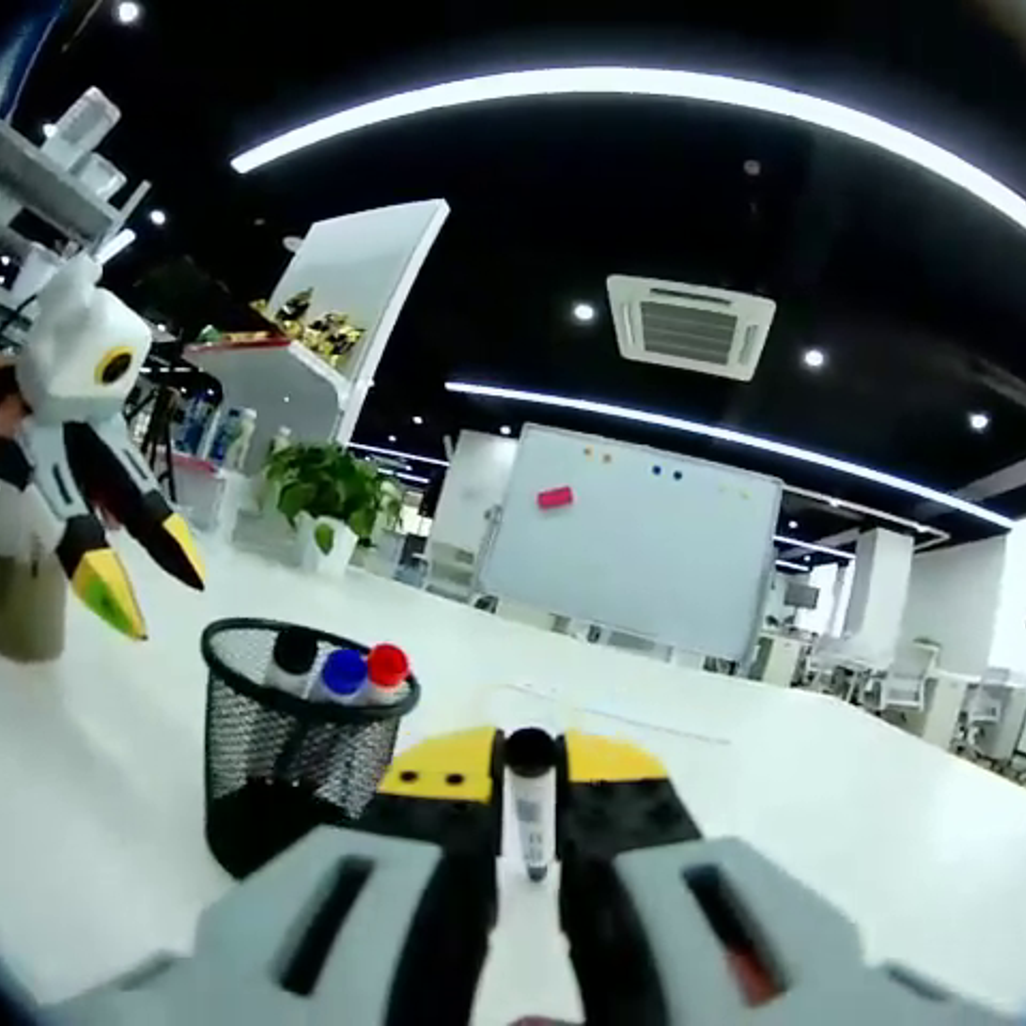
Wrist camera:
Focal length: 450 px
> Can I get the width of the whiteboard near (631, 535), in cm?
Approximately 57.9 cm.
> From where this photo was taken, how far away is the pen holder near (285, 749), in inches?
Approximately 4.3 in.
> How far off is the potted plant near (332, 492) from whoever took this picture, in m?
Approximately 0.901 m.
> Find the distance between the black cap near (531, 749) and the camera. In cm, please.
Approximately 11.3 cm.
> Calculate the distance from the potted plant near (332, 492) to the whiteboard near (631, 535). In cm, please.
Approximately 89.2 cm.
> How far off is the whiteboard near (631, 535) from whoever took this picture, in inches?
Approximately 54.6 in.
